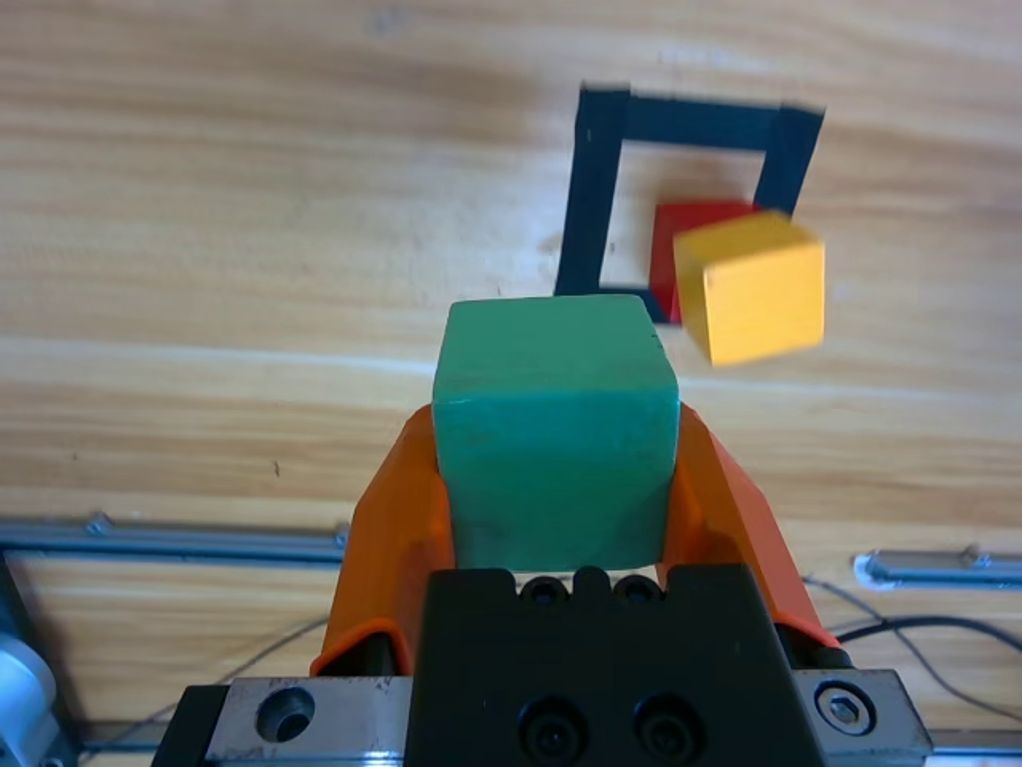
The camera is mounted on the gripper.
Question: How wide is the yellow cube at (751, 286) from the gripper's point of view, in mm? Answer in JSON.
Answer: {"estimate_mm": 50}

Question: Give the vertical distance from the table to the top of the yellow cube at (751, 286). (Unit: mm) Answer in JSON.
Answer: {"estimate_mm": 80}

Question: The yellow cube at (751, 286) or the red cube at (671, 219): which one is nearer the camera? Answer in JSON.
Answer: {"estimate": "yellow cube"}

